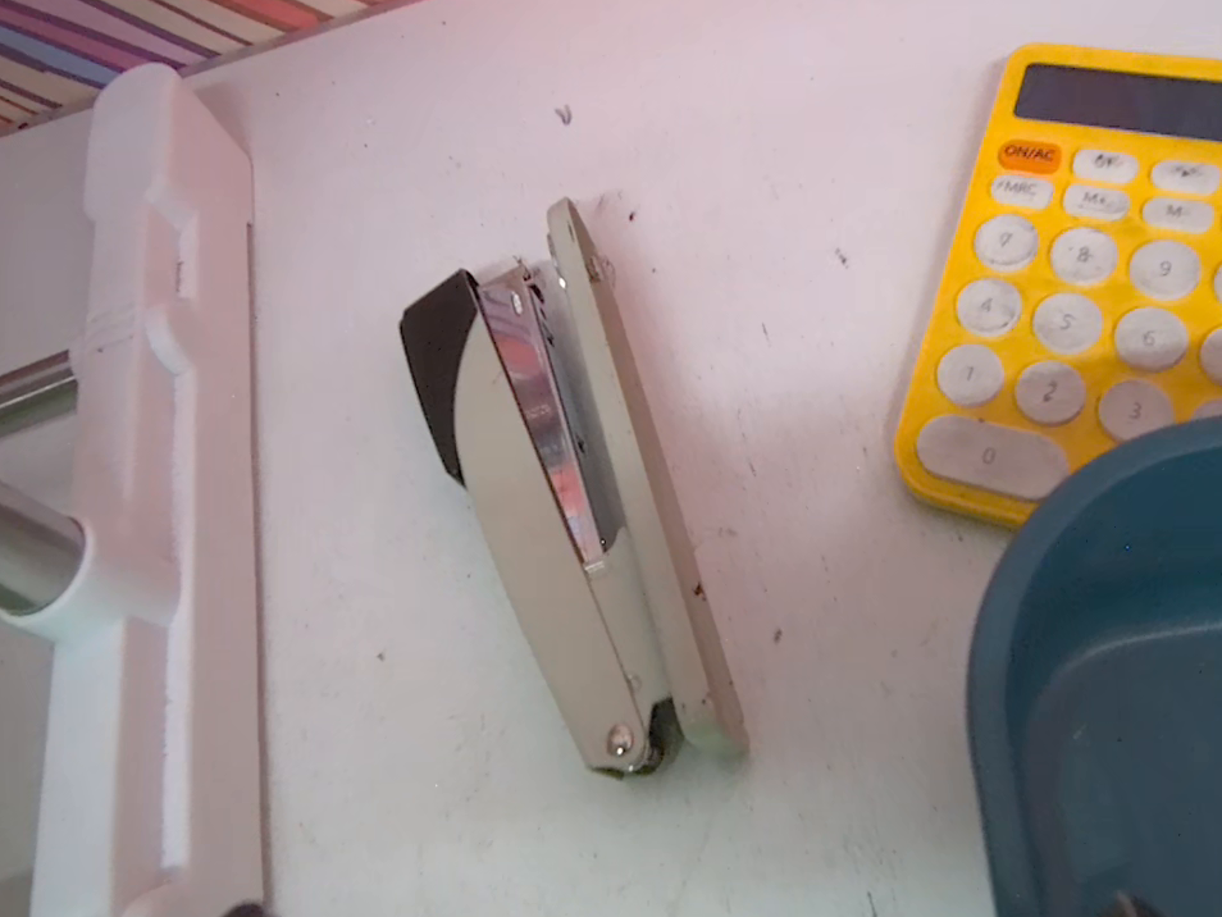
Query: Please work out how wide the stapler seen at [530, 392] is. Answer in mm.
Result: 49
Query: Give me the direct distance from the yellow calculator seen at [1120, 318] to the stapler seen at [530, 392]. Answer in mm.
Result: 154
Query: How far is the yellow calculator seen at [1120, 318] from me, looking through this camera in mm?
Result: 220
